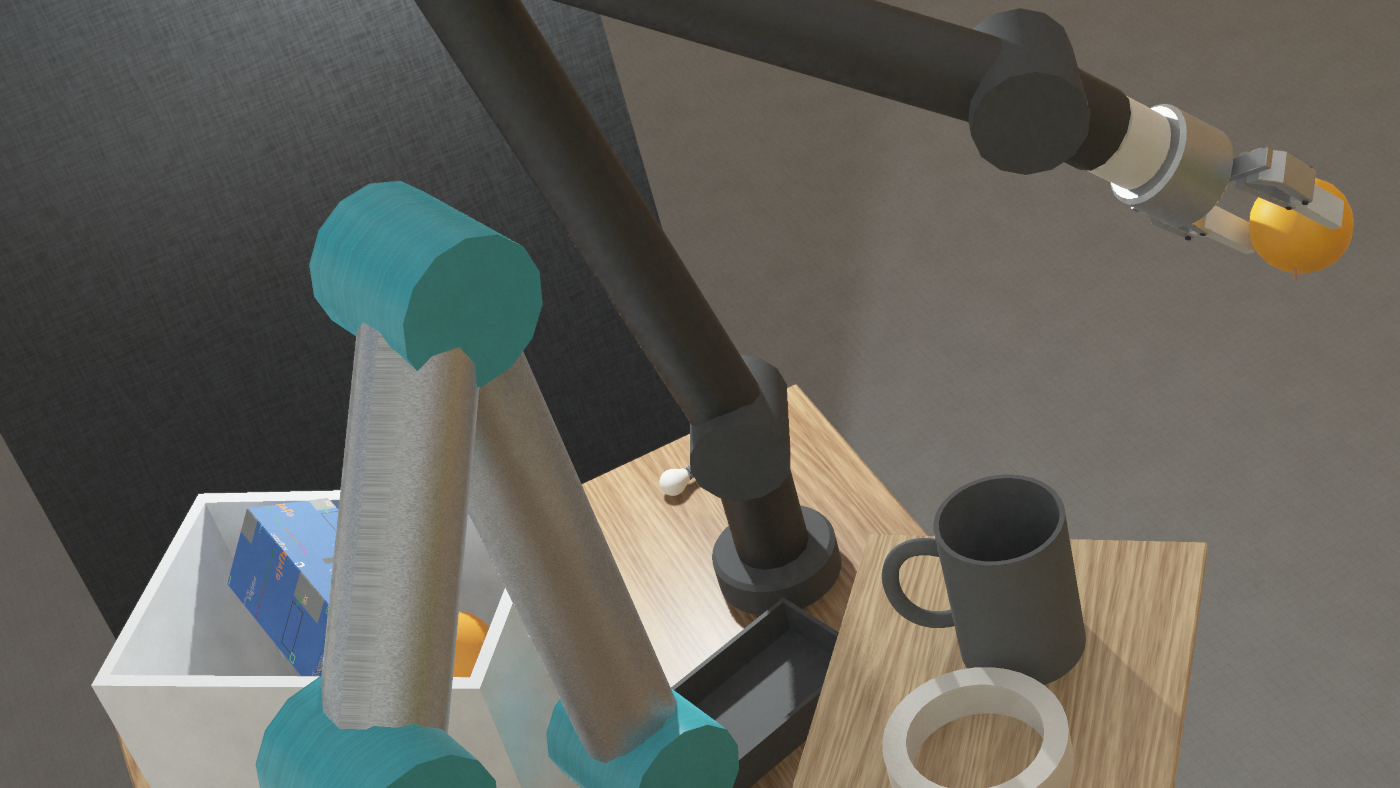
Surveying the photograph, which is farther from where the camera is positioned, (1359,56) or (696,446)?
(1359,56)

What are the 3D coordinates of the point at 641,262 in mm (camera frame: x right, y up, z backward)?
(-42, 95, -1563)

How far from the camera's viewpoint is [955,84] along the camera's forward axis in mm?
1427

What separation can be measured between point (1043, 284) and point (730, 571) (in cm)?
167.8

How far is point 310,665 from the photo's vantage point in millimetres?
1552

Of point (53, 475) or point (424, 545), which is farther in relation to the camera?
point (53, 475)

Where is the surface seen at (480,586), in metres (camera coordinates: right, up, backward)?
(-0.169, -0.148, -1.672)

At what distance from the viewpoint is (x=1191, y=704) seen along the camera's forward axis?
103.21 inches

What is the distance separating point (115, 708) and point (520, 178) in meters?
0.801

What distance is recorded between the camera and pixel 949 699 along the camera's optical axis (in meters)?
1.222

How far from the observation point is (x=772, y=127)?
12.651 feet

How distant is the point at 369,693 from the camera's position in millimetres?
1116

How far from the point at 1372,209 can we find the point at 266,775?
2.528 meters

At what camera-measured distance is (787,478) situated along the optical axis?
171.1 cm

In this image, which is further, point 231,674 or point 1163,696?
point 231,674

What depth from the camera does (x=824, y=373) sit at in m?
3.280

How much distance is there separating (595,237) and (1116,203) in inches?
80.53
